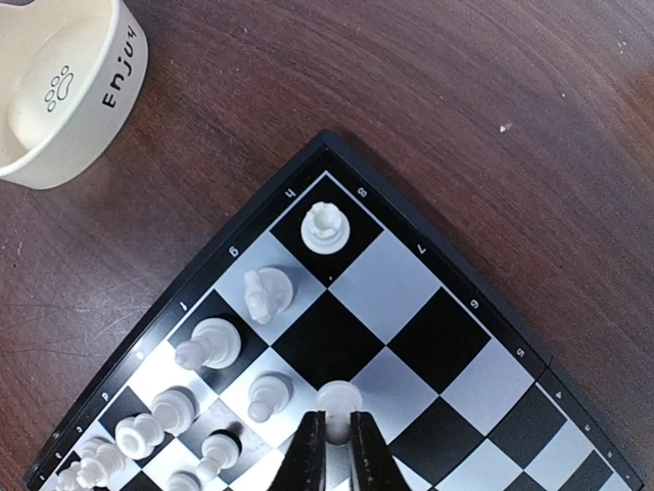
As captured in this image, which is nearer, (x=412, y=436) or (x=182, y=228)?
(x=412, y=436)

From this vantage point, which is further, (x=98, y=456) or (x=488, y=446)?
(x=488, y=446)

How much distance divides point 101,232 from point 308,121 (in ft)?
0.39

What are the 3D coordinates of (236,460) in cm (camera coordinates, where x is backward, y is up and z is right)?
(-12.0, -9.0, -4.0)

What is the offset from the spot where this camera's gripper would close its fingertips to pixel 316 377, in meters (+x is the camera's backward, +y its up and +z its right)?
(-0.035, 0.002, -0.008)

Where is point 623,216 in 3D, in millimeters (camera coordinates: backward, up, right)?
(-149, 15, 166)

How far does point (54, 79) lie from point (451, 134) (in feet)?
0.77

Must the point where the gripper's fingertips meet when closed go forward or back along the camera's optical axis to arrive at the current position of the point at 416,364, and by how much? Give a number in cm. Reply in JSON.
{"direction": "forward", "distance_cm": 3.5}

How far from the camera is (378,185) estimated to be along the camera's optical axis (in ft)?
0.44

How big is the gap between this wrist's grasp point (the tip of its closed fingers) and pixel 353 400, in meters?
0.01

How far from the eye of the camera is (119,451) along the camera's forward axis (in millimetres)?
101

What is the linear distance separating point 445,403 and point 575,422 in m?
0.07

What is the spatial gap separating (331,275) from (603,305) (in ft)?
0.48

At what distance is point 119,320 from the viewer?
14.6 centimetres

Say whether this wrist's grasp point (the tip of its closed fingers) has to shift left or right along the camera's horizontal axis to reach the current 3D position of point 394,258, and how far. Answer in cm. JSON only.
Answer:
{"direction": "right", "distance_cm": 2.2}

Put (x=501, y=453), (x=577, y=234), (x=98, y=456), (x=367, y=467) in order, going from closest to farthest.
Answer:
(x=367, y=467)
(x=98, y=456)
(x=501, y=453)
(x=577, y=234)

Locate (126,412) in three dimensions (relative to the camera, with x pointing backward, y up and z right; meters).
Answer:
(-0.125, -0.077, -0.094)

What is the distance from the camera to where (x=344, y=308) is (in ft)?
0.42

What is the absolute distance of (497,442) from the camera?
12.3 centimetres

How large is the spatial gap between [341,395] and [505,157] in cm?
13.1

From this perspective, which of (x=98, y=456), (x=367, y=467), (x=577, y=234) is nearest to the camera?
(x=367, y=467)

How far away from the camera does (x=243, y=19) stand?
162mm

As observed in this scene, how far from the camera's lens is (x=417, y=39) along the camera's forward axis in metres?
0.16

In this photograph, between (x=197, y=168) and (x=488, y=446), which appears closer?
(x=488, y=446)

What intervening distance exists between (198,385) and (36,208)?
147mm

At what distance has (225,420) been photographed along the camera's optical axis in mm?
125

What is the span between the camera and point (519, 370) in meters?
0.13
